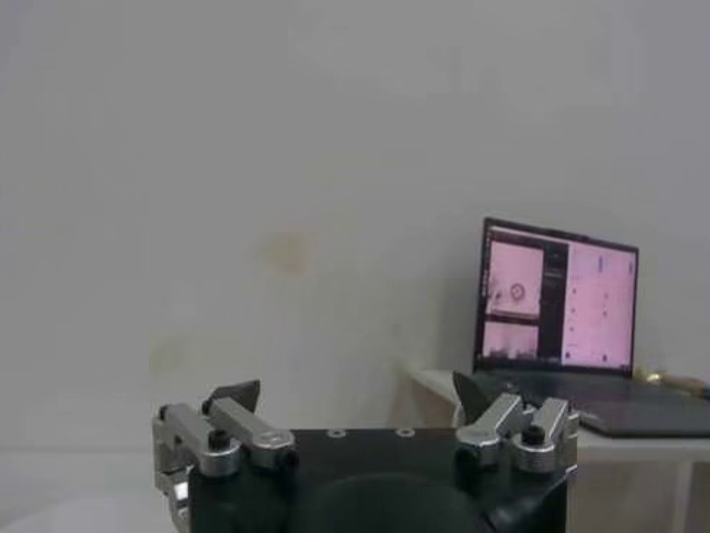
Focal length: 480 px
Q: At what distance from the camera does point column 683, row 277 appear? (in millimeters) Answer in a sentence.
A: The distance from the camera to point column 683, row 277 is 1012 mm.
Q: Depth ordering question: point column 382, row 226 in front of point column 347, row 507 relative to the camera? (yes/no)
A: no
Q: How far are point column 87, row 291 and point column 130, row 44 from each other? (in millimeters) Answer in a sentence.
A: Going straight from point column 87, row 291 to point column 130, row 44 covers 344 mm.
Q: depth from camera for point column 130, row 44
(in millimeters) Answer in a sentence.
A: The camera sees point column 130, row 44 at a depth of 650 mm.
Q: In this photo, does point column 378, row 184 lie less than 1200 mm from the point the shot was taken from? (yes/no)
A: yes
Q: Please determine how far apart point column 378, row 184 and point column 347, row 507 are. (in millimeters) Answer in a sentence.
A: distance from point column 378, row 184 to point column 347, row 507 is roughly 682 mm
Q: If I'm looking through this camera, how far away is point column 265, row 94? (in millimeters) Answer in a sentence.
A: Point column 265, row 94 has a depth from the camera of 712 mm.
